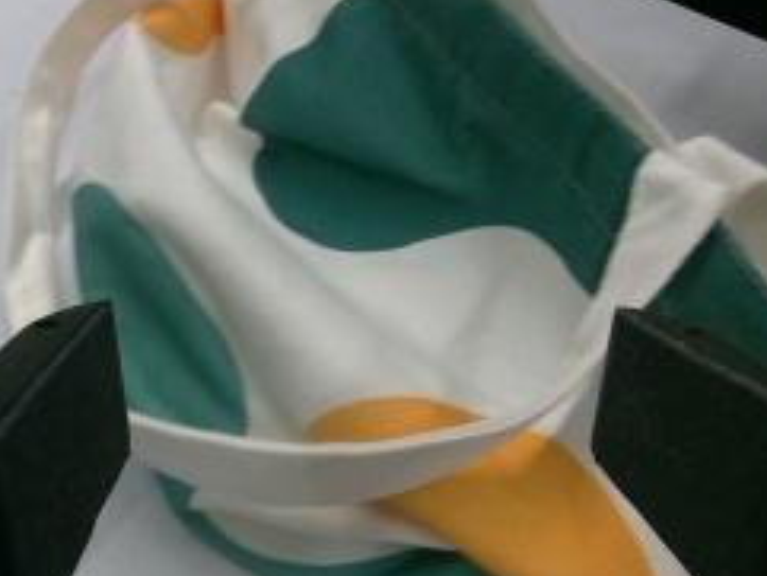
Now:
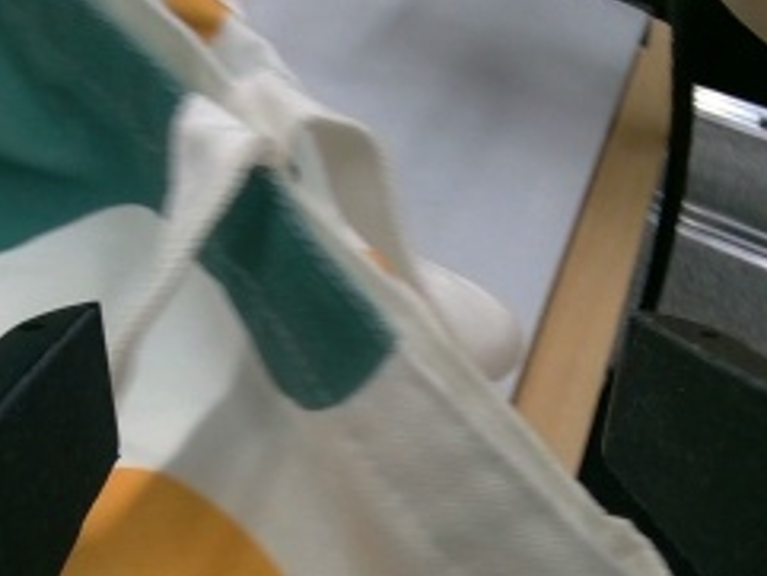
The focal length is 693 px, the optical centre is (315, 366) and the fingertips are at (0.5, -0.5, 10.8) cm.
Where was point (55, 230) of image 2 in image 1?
[434, 238]
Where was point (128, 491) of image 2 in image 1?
[531, 448]
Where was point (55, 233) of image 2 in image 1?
[433, 241]
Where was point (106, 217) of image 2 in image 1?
[480, 234]
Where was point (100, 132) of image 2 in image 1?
[503, 165]
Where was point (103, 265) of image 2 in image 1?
[479, 272]
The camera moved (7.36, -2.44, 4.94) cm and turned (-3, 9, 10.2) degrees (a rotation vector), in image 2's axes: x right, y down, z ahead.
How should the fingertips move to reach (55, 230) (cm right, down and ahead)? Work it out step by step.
Match in image 1: (434, 238)
Lens distortion: small
Without the rotation = (434, 238) rotated by (3, -9, -10.2) degrees = (298, 192)
Parallax in x = 298 − 55 = 243 px
Pixels from centre = 298 − 315 = -17 px
Depth = (focal length × move right − pixels from centre × move ahead) ÷ parallax = (693 × 7.36 − (-17) × 4.94) ÷ 243 = (5100.48 − (-83.98)) ÷ 243 = 5184.46 ÷ 243 = 21.3 cm
Right of the camera = (x − centre x) × depth ÷ focal length = (55 − 315) × 21.3 ÷ 693 = -8.0 cm
Down from the camera = (y − centre y) × depth ÷ focal length = (230 − 366) × 21.3 ÷ 693 = -4.2 cm
Offset = (right, down, depth) − fingertips = (-8.0, -4.2, 21.3) − (0.5, -0.5, 10.8) = (-8.5, -3.7, 10.5) cm
Between the fingers? no
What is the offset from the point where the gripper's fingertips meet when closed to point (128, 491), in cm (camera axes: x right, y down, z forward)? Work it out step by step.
Match in image 1: (531, 448)
Lens distortion: small
Without the rotation = (531, 448) rotated by (3, -9, -10.2) degrees = (424, 381)
Parallax in x = 424 − 128 = 296 px
Pixels from centre = 424 − 315 = 109 px
Depth = (focal length × move right − pixels from centre × move ahead) ÷ parallax = (693 × 7.36 − 109 × 4.94) ÷ 296 = (5100.48 − 538.46) ÷ 296 = 4562.02 ÷ 296 = 15.4 cm
Right of the camera = (x − centre x) × depth ÷ focal length = (128 − 315) × 15.4 ÷ 693 = -4.2 cm
Down from the camera = (y − centre y) × depth ÷ focal length = (491 − 366) × 15.4 ÷ 693 = 2.8 cm
Offset = (right, down, depth) − fingertips = (-4.2, 2.8, 15.4) − (0.5, -0.5, 10.8) = (-4.7, 3.3, 4.6) cm
Between the fingers? no
